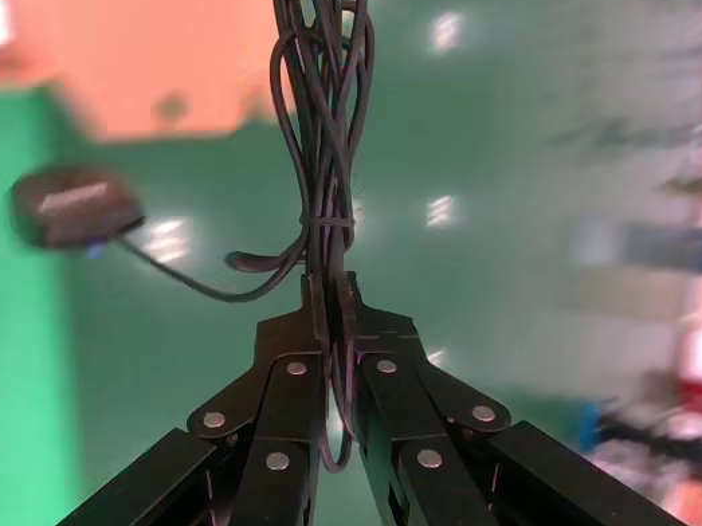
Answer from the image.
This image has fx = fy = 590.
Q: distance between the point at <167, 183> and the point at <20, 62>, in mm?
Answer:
147 mm
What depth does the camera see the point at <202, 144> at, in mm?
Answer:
531 mm
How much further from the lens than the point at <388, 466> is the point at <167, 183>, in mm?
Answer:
408 mm
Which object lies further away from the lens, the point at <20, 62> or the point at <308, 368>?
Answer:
the point at <20, 62>
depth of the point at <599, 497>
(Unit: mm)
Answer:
85 mm
